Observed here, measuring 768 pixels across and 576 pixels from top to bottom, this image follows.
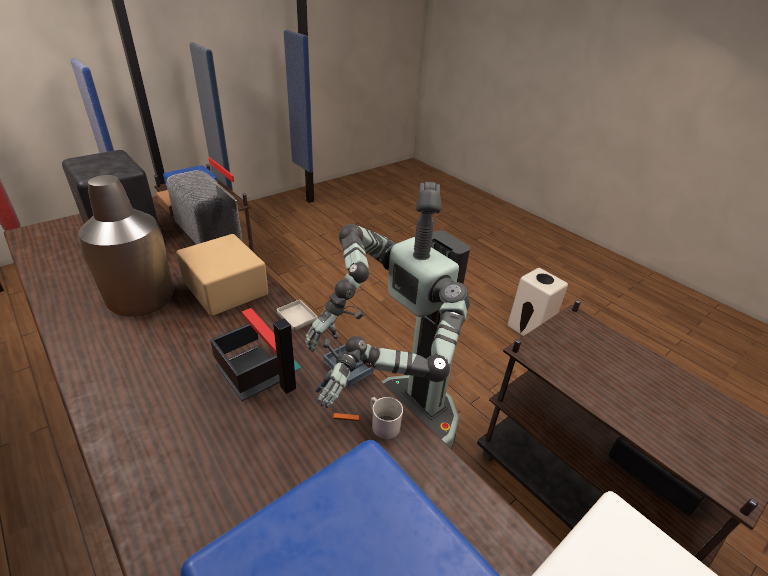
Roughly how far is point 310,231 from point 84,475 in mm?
2657

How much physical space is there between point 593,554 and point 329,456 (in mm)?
792

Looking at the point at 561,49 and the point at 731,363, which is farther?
the point at 561,49

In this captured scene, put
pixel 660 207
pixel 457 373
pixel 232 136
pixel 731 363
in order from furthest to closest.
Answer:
pixel 232 136, pixel 660 207, pixel 731 363, pixel 457 373

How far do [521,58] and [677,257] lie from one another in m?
2.317

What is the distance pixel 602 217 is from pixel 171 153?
3966mm

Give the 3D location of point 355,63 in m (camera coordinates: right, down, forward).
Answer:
(-0.297, -2.337, 4.825)

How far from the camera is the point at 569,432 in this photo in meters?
2.117

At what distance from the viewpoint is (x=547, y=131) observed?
447.8 cm

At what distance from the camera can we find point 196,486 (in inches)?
54.47

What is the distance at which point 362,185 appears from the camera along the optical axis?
17.312 ft

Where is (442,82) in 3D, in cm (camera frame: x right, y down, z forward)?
(66.4, -233.2, 526.2)

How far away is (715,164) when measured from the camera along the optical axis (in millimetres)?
3513

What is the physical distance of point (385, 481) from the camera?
3.348 feet

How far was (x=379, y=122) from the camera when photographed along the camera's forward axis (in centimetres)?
541.3

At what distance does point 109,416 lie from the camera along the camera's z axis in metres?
1.565

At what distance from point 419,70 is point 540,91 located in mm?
1628

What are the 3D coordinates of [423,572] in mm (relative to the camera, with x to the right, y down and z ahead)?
(75, 538, 876)

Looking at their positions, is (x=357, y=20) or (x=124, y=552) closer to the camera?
(x=124, y=552)

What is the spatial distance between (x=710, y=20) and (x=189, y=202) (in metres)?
3.676

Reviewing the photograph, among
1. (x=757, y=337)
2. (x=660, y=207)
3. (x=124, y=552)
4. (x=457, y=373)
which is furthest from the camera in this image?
(x=660, y=207)

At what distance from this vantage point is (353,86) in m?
4.946

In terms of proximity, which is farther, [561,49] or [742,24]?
[561,49]
